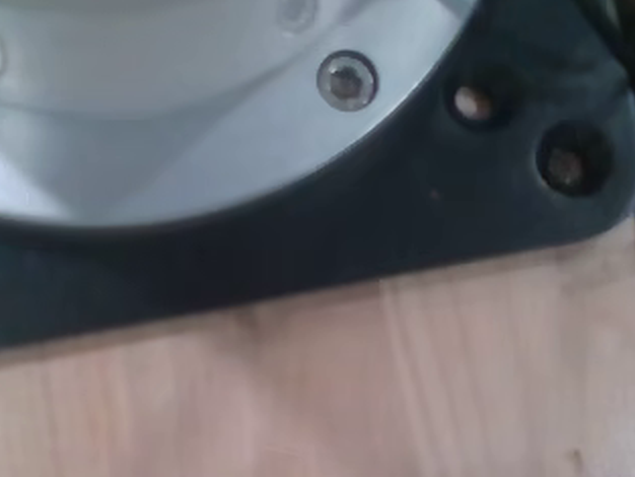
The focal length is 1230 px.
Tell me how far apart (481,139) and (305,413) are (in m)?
0.047

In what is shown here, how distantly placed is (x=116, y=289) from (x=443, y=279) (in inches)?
1.93

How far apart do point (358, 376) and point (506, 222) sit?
3.1 centimetres

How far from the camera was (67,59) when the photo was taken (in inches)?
4.56

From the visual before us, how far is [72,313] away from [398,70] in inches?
2.18

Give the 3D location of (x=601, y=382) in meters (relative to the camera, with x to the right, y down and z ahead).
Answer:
(0.042, 0.021, 0.183)

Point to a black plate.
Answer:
[368, 232]

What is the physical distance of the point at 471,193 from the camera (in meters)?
0.178

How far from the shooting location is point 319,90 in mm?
155

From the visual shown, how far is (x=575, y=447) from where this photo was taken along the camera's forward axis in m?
0.181

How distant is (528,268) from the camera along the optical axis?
184mm

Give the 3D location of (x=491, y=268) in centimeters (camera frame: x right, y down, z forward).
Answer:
(2.6, 0.5, 18.4)

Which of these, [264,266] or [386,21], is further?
[264,266]

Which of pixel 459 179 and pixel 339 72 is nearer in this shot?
pixel 339 72

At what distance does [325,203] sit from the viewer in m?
0.168

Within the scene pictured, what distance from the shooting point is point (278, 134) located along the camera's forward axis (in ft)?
0.531

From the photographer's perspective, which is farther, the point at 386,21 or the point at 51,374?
the point at 51,374

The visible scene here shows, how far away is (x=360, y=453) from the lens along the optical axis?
178 mm
